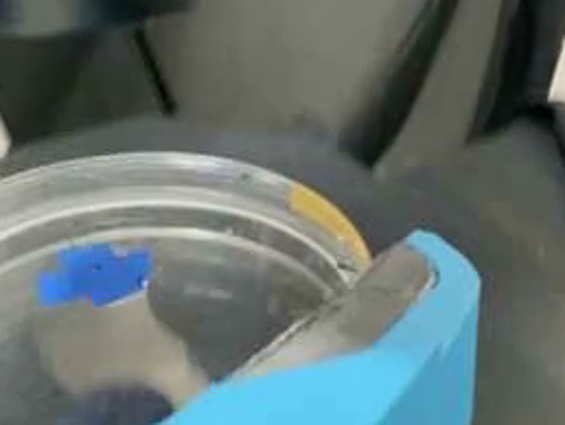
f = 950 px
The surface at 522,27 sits 99.9 cm from the camera.
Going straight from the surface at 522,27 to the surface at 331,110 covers 23.9 cm.
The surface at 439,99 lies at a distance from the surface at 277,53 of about 21.0 cm.
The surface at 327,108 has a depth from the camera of 93.6 cm.
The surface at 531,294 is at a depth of 21.1 cm.
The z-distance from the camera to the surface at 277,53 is 87.8 cm.
